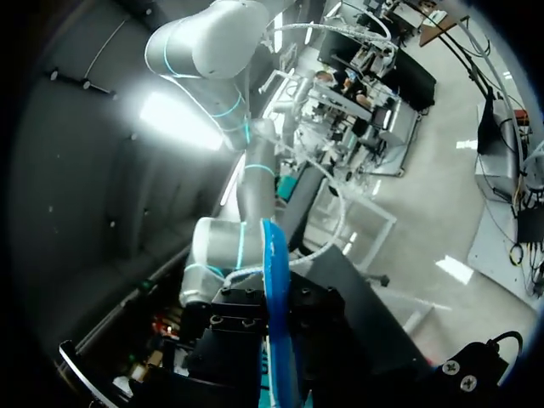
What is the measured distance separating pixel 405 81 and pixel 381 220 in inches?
54.54

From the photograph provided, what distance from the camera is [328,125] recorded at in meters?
3.586

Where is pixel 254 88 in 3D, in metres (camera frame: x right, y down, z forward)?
(-0.584, -3.114, 3.891)

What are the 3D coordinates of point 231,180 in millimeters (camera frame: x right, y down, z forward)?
(-1383, -861, 5318)

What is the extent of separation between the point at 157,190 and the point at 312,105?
380.0 cm

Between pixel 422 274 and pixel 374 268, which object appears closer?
pixel 422 274

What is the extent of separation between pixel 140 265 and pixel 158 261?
601 millimetres

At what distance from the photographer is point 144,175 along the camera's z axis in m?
2.488

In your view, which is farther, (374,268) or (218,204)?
(218,204)

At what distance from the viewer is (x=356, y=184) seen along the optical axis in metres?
2.279

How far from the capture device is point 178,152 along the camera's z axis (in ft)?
10.203

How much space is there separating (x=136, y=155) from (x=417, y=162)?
3.560 m

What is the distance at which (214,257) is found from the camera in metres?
0.318

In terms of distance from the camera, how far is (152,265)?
318.9cm

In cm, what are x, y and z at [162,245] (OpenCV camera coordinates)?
(-284.2, 90.3, 376.0)

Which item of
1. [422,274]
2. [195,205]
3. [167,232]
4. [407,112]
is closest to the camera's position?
[422,274]

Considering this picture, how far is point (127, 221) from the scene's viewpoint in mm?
2444

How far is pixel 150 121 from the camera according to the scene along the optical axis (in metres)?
1.330

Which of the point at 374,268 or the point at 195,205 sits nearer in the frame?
the point at 374,268

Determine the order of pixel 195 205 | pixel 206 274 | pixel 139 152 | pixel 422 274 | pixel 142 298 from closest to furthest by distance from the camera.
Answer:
1. pixel 206 274
2. pixel 422 274
3. pixel 139 152
4. pixel 142 298
5. pixel 195 205

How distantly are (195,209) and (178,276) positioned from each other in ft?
7.149

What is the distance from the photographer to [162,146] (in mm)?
2591

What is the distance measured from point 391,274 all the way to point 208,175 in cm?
497.0
